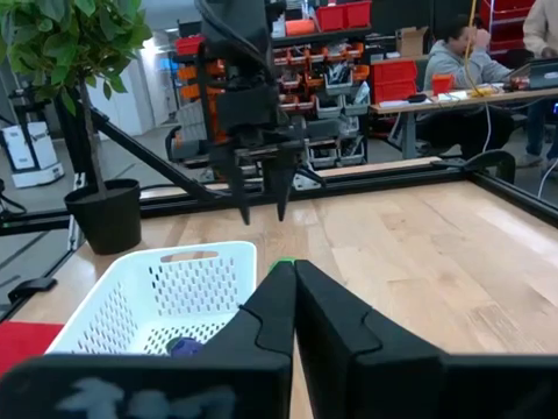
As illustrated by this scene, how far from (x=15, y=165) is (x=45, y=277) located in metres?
3.60

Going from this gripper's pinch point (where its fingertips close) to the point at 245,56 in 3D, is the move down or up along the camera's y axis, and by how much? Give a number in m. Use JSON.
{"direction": "up", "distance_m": 0.152}

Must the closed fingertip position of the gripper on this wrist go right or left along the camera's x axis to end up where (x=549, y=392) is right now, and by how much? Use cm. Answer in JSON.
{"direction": "right", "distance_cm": 2.2}

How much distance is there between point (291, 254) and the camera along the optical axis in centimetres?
50.5

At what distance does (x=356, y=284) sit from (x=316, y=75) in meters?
1.82

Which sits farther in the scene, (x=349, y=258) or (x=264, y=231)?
(x=264, y=231)

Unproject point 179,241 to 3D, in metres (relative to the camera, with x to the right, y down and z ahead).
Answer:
(-0.154, 0.050, 0.576)

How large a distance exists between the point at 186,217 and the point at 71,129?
9.11 inches

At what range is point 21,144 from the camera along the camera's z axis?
10.911ft

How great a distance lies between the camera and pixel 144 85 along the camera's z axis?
3.94m

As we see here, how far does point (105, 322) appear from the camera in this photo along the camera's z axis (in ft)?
1.04

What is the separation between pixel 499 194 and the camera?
0.62m

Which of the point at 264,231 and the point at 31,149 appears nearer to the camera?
the point at 264,231

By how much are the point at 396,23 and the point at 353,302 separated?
4159mm

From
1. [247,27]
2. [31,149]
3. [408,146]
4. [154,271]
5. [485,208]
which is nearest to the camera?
[247,27]

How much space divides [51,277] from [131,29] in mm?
354

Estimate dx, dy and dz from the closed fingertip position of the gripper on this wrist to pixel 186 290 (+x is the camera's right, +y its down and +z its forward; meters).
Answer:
(-0.099, 0.064, 0.271)

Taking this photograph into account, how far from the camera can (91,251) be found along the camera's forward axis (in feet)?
1.89

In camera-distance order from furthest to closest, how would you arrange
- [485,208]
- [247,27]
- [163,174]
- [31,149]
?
[31,149]
[163,174]
[485,208]
[247,27]

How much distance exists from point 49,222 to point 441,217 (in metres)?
0.67

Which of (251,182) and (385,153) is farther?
(385,153)

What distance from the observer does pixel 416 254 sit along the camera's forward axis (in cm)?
47.5

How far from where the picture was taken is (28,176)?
3.38 m

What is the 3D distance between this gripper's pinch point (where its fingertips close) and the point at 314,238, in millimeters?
436

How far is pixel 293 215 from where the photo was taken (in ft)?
2.06

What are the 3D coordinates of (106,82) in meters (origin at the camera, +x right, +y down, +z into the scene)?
(-0.243, -0.179, 0.514)

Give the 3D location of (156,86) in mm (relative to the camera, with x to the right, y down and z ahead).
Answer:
(-1314, -1310, 3955)
